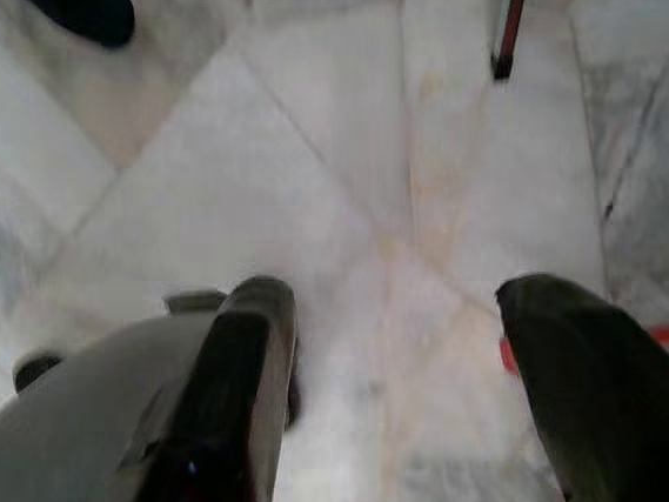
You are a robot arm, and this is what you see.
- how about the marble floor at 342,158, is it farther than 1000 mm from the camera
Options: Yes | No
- No
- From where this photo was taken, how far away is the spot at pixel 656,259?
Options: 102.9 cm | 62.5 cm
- 62.5 cm
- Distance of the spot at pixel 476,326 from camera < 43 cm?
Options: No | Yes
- No
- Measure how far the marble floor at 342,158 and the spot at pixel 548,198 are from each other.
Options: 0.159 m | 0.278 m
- 0.278 m
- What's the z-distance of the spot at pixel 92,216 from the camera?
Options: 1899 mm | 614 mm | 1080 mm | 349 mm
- 614 mm
